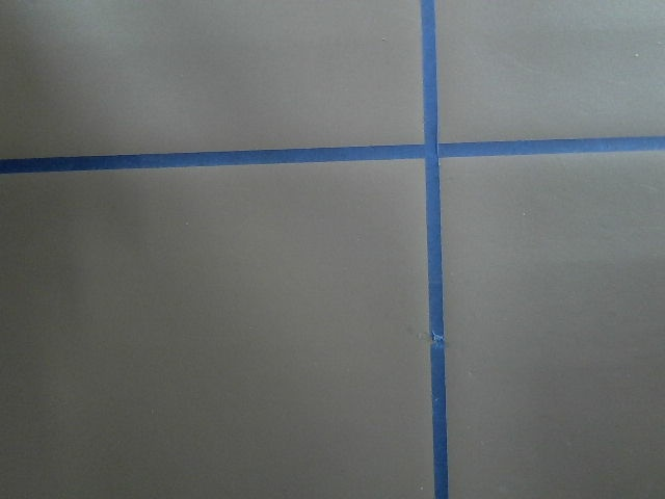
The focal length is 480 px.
Relative to the camera, point (470, 400) sits at a depth of 34.8cm.
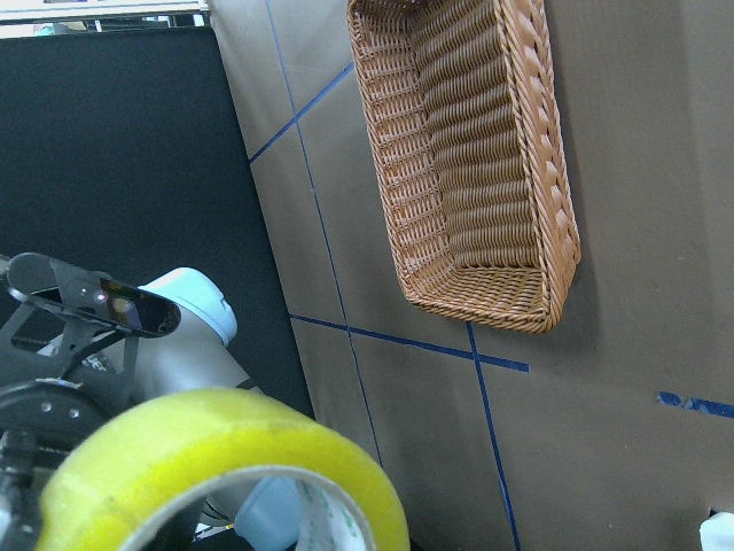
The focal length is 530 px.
Relative to the camera, point (94, 130) sits at a depth of 122.1cm.
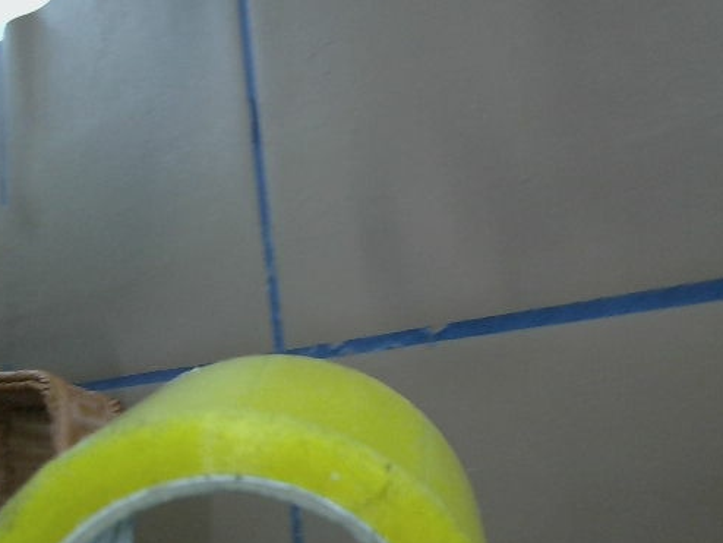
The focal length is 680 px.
Relative to the camera, point (350, 428) sits at a depth of 11.2cm.
